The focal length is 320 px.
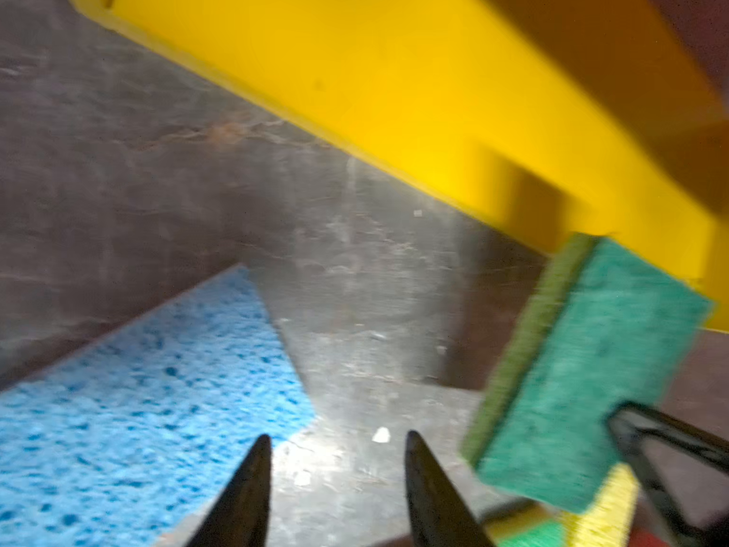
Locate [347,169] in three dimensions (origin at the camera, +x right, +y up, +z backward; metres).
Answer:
(-0.010, 0.050, -0.165)

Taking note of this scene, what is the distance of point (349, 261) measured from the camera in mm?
170

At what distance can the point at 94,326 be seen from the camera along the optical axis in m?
0.117

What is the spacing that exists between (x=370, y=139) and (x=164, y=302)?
0.117 metres

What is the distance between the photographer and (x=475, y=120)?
0.189m

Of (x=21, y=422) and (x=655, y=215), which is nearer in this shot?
(x=21, y=422)

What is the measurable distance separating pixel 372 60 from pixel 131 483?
0.196 metres

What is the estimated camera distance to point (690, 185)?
12.62 inches

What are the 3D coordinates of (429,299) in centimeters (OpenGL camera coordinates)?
(3.8, -1.5, -19.8)

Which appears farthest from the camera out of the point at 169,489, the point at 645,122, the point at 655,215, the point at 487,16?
the point at 655,215

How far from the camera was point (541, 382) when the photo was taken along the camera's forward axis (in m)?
0.151

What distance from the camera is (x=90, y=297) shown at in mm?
116

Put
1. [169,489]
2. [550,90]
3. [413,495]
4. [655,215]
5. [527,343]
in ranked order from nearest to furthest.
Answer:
[413,495], [169,489], [527,343], [550,90], [655,215]

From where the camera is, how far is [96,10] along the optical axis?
4.19 inches

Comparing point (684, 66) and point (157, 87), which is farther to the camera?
point (684, 66)

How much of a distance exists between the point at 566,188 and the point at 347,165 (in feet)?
0.534

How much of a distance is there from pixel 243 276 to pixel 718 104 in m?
0.465

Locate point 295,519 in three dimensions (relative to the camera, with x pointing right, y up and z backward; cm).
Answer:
(-3.6, -11.8, -16.5)

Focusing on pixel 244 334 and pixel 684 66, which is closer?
pixel 244 334

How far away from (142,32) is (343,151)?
0.301 feet

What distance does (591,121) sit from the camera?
9.43 inches

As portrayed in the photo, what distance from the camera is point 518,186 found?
0.694ft

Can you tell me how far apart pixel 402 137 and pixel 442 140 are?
0.085 feet
